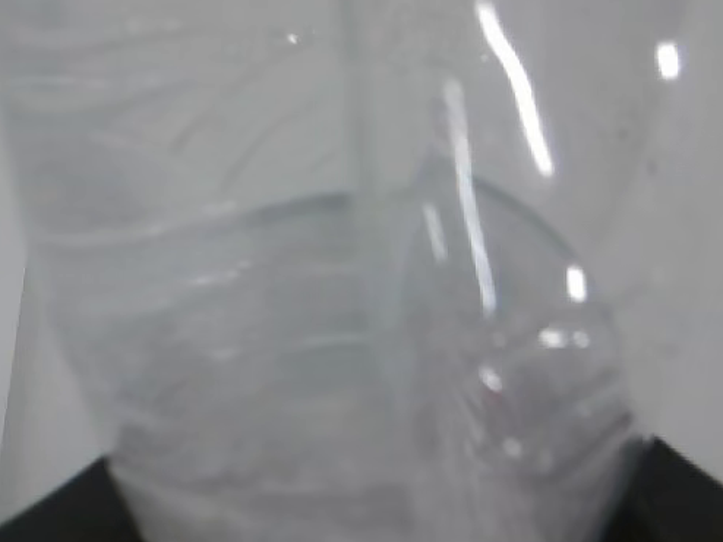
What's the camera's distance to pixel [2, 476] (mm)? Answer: about 424 millimeters
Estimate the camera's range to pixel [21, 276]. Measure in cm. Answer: about 45.7 centimeters
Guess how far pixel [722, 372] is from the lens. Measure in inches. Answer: about 12.1 inches
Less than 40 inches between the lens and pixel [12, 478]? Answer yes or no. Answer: yes
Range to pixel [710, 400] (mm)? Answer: about 308 millimeters
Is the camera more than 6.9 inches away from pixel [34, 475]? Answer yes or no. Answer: yes
